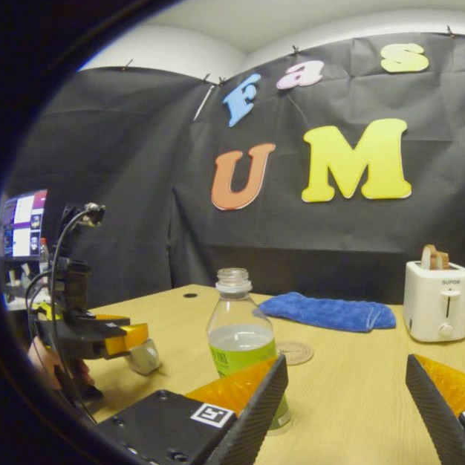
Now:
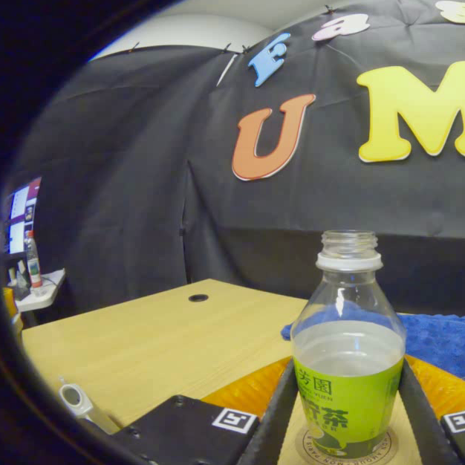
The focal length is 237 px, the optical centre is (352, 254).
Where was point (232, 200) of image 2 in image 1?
[212, 224]
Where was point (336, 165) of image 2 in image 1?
[287, 202]
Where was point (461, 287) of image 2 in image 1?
[365, 281]
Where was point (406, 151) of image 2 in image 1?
[331, 195]
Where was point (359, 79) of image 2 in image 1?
[305, 136]
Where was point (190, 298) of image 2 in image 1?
[184, 296]
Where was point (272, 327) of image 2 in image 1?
[246, 308]
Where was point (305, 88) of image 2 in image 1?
[268, 136]
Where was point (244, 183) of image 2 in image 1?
[221, 212]
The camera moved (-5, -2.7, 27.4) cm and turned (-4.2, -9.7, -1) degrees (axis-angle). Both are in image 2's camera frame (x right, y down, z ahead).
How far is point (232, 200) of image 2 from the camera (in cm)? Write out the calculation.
Same point in image 1: (212, 224)
Lens distortion: too large to triangulate
Depth by eye ~ 65.9 cm
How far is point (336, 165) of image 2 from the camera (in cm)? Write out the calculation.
Same point in image 1: (287, 202)
Lens distortion: too large to triangulate
Depth by eye ~ 49.8 cm
